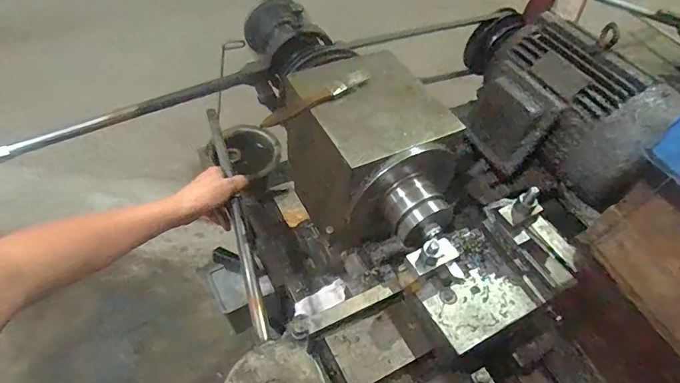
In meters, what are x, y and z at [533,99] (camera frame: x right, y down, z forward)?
(0.278, -0.133, 0.622)

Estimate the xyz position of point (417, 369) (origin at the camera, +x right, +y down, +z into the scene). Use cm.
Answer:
(8.6, 19.7, 47.8)

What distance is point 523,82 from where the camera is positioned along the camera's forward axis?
641mm

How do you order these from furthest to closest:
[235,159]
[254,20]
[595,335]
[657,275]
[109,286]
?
1. [109,286]
2. [235,159]
3. [254,20]
4. [595,335]
5. [657,275]

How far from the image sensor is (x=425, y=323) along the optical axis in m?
0.492

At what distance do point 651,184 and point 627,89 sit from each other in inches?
8.38

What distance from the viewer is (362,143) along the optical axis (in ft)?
1.618

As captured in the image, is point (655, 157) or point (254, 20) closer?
point (655, 157)

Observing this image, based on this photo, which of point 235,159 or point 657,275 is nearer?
point 657,275

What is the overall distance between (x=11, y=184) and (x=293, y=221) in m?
0.417

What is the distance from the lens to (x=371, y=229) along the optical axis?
1.848ft

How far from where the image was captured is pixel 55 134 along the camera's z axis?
58.6 cm

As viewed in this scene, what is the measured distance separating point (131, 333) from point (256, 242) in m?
0.841

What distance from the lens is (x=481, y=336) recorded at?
1.486 feet

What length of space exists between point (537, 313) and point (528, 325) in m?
0.018

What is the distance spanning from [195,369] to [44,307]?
0.489 m

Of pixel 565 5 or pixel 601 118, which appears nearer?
pixel 601 118

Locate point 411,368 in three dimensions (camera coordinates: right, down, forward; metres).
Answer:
(0.079, 0.196, 0.478)

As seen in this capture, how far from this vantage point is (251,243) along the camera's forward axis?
2.489ft

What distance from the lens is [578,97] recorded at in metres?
0.628

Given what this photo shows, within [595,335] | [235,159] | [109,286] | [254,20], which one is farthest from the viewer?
[109,286]

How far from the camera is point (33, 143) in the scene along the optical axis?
58.1 centimetres

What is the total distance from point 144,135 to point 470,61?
106.9 centimetres
